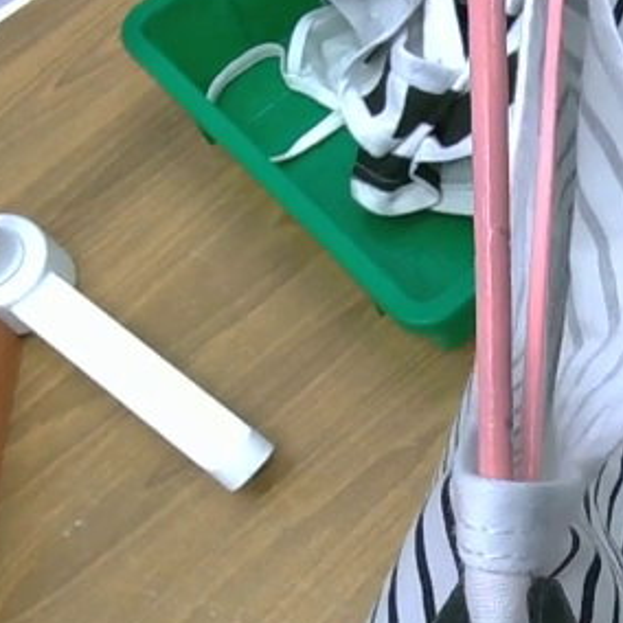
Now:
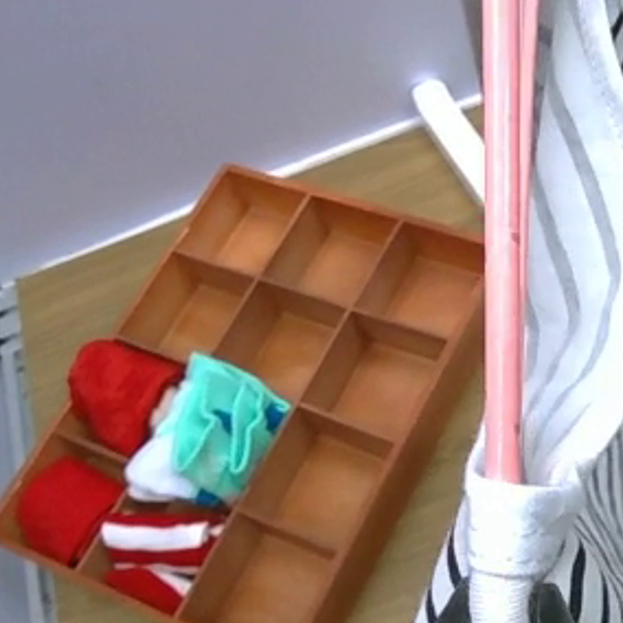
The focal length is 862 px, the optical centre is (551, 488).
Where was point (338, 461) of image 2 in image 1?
out of view
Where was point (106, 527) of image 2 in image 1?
out of view
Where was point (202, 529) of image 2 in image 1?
out of view
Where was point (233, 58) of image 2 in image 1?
out of view
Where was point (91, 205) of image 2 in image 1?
out of view
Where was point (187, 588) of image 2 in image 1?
out of view
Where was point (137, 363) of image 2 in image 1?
out of view
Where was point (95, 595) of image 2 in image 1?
out of view
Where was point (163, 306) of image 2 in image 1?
out of view
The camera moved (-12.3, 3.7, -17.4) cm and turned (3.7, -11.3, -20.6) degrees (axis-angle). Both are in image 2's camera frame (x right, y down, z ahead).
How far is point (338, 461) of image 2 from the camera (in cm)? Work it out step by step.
In image 1: out of view, so can't triangulate
Depth ≈ 63.5 cm
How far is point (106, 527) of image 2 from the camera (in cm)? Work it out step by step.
In image 1: out of view, so can't triangulate
Depth ≈ 58.1 cm
